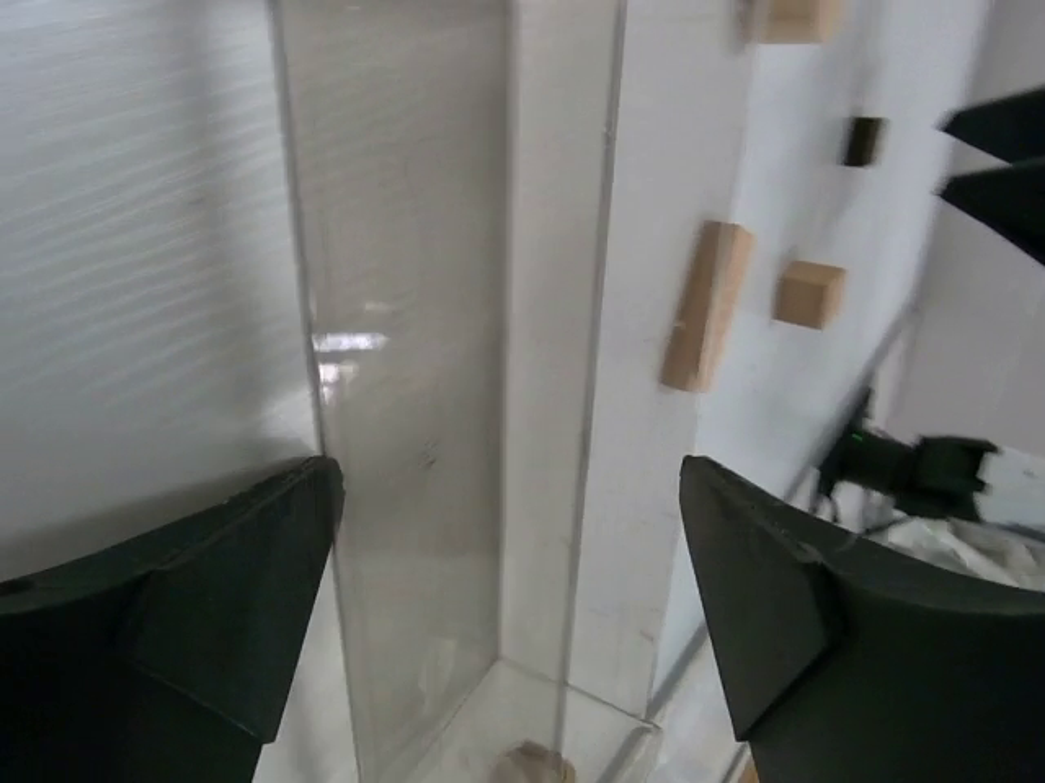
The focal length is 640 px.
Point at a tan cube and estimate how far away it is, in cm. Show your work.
Location: (810, 289)
Opposite edges: (803, 324), (815, 264)
Size in the image = √((815 − 803)² + (324 − 264)²) = 61 px
Real size ≈ 3.7 cm
Depth = focal length × real size / size in the image = 640 × 3.7 / 61 = 38.8 cm
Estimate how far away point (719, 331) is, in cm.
31.8
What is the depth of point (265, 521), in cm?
11.3
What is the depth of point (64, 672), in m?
0.064
